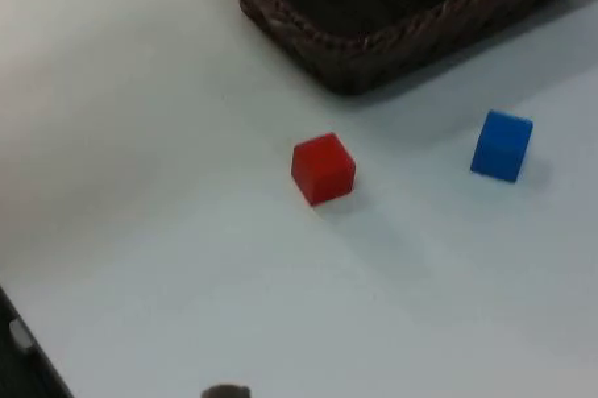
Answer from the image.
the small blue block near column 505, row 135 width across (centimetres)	2.8
